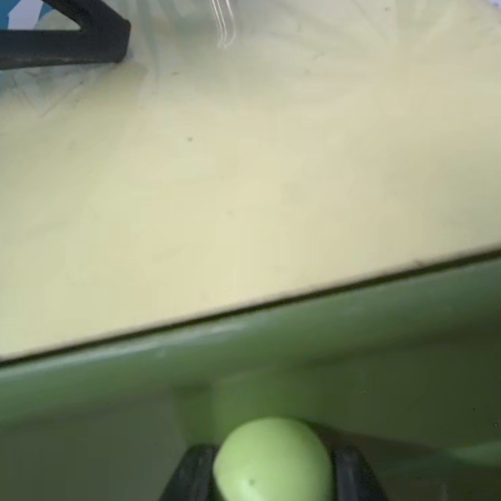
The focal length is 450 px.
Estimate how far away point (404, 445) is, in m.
0.101
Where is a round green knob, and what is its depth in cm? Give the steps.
Location: (273, 469)
Endpoints: (217, 495), (332, 484)
Size in pixels = √((332 - 217)² + (495 - 484)²) = 116 px
Physical size ≈ 2.1 cm
Distance = focal length × physical size / size in pixels = 450 × 2.1 / 116 = 8.1 cm
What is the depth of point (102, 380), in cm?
7.6
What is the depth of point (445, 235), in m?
0.076
